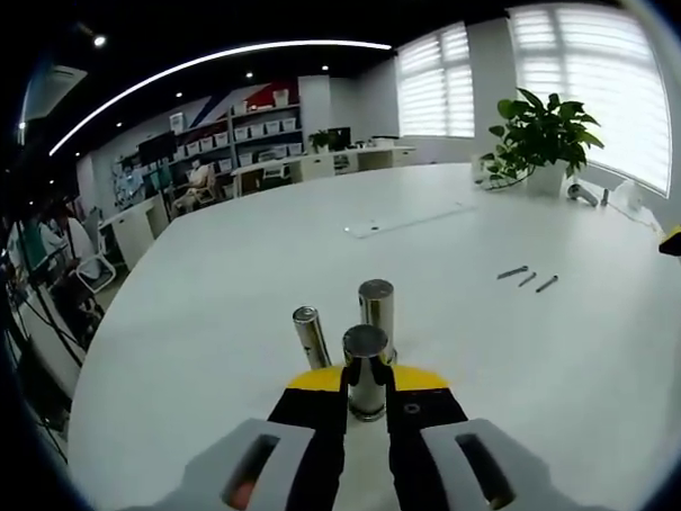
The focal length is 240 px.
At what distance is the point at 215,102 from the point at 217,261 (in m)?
5.417

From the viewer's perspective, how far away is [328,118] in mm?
4559

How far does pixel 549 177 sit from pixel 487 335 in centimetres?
70.1

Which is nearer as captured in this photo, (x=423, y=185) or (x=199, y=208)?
(x=423, y=185)

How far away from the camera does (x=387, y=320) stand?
0.432 ft

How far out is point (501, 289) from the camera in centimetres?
20.1

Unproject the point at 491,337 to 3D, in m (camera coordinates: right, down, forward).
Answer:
(0.119, 0.065, 0.154)

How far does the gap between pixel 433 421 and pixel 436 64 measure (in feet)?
12.907

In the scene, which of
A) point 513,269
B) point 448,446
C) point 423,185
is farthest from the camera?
point 423,185

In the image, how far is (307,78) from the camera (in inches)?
161.75

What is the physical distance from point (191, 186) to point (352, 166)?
9.697 feet

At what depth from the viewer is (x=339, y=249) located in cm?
32.2

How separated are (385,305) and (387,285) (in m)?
0.012

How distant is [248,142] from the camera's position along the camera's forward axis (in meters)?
4.183

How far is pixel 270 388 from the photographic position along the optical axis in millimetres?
144

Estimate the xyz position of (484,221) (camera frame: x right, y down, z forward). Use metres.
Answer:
(0.255, -0.064, 0.366)

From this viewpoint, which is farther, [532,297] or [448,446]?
[532,297]

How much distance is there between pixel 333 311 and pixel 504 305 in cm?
16.2

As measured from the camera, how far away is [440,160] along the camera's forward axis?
9.835 ft

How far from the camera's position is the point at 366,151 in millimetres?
2991

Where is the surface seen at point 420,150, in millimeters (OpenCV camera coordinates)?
(1213, -1658, 3314)

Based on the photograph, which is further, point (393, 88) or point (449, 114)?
point (393, 88)

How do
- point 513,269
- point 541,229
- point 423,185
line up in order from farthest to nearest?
point 423,185 → point 541,229 → point 513,269
